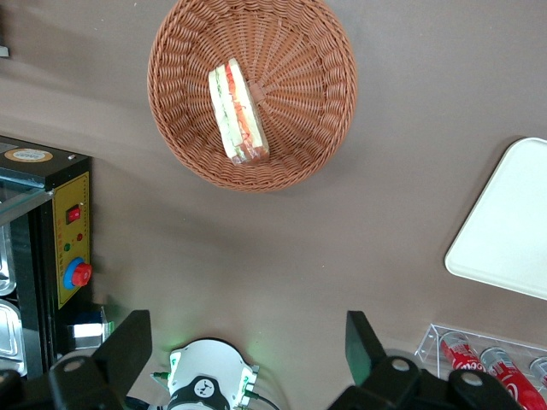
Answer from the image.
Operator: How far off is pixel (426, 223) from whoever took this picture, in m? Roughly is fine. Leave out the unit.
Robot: 0.59
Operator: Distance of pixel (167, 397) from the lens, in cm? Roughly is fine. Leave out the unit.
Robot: 82
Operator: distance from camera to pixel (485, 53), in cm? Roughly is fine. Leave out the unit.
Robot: 48
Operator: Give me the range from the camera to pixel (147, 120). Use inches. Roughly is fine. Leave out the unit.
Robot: 21
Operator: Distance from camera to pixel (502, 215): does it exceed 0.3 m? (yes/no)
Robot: yes
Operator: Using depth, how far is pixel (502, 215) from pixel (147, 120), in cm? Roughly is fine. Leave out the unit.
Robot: 63
